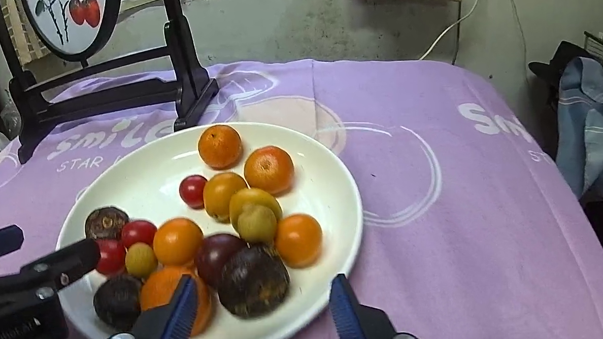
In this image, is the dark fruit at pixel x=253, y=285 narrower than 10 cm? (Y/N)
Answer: Y.
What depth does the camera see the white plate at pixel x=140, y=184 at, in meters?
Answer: 0.31 m.
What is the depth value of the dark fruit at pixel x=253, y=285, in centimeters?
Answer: 17 cm.
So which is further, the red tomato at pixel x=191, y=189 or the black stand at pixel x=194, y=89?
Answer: The black stand.
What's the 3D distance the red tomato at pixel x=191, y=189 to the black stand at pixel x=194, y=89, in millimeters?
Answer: 201 mm.
